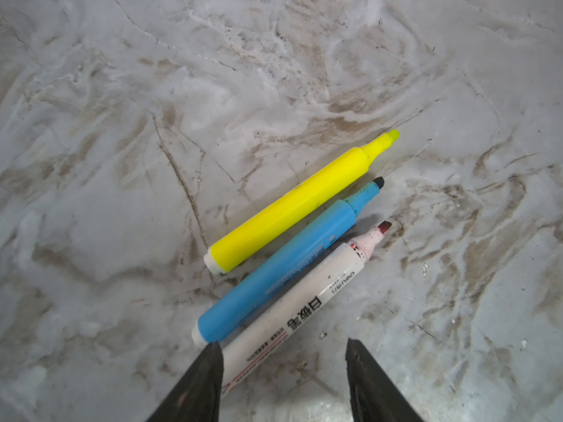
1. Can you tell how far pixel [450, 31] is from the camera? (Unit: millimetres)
152 millimetres
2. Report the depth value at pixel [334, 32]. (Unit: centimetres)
15.6 centimetres
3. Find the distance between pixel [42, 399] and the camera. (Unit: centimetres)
12.1 centimetres
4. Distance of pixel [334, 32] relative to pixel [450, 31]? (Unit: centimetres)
7.4 centimetres
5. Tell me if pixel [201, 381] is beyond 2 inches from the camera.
yes
